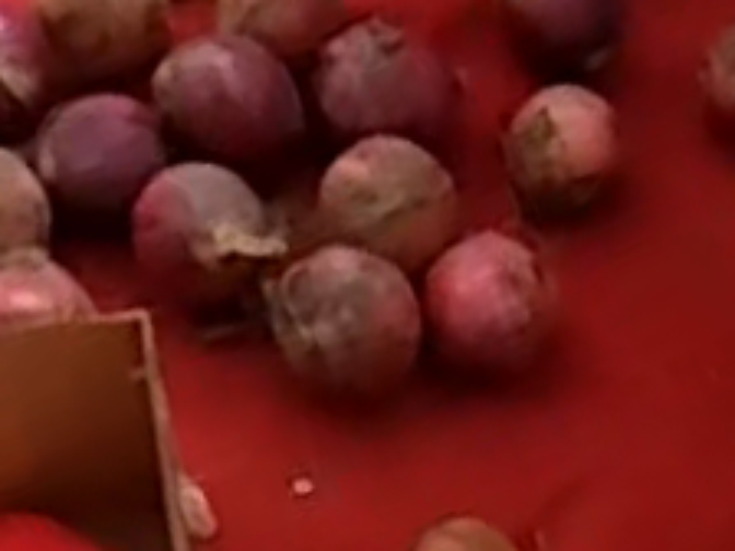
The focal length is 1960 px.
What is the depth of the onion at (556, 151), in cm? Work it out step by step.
Edges: (562, 83), (562, 218)
Actual size ≈ 7.3 cm
Apparent size = 218 - 83 = 135 px
Depth = focal length * actual size / apparent size = 1960 * 7.3 / 135 = 106.0 cm
